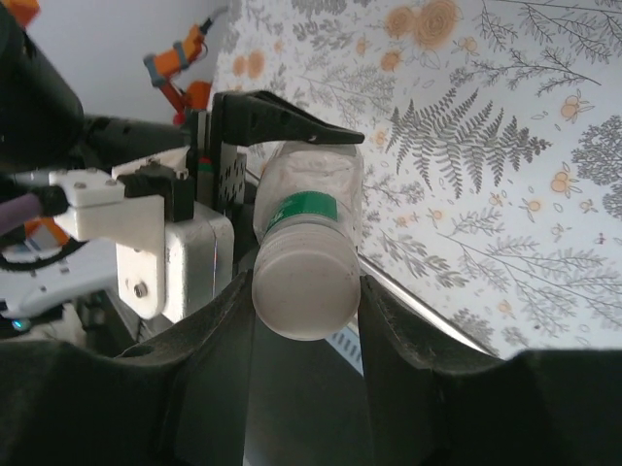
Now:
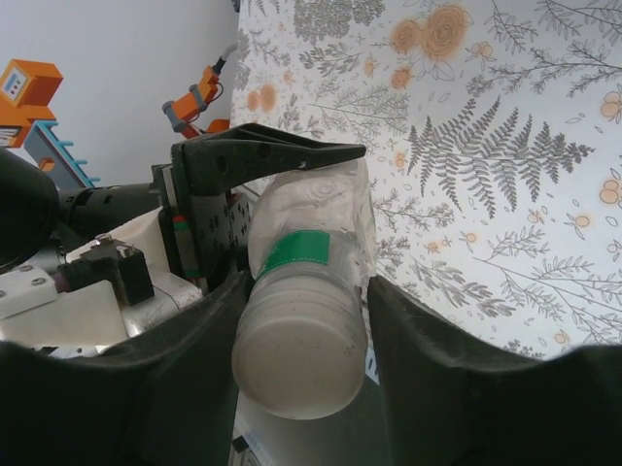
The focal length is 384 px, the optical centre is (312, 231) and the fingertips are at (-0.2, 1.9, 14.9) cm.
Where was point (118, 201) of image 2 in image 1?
[137, 134]
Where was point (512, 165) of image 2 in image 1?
[481, 152]
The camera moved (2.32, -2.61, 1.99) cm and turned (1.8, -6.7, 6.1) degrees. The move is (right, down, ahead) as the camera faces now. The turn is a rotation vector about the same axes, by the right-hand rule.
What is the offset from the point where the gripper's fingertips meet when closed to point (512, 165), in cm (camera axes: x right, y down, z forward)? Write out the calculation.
In image 1: (481, 152)
Lens distortion: small
Corrected for the turn = (481, 152) rotated by (-1.8, 6.7, -6.1) degrees = (527, 139)
Disparity in y = 139 - 165 = -26 px
Pixels from centre = 139 - 231 = -92 px
Depth = (focal length · move down - pixels from centre · move ahead) / disparity = (384 · (-2.61) - (-92) · 1.99) / (-26) = (-1002.24 - (-183.08)) / (-26) = -819.16 / (-26) = 31.5 cm
Right of the camera ≈ 16.6 cm
Down from the camera ≈ -5.5 cm
Offset = (right, down, depth) - fingertips = (16.6, -5.5, 31.5) - (-0.2, 1.9, 14.9) = (16.8, -7.4, 16.6) cm
If I closed now, would that point be between the fingertips? no
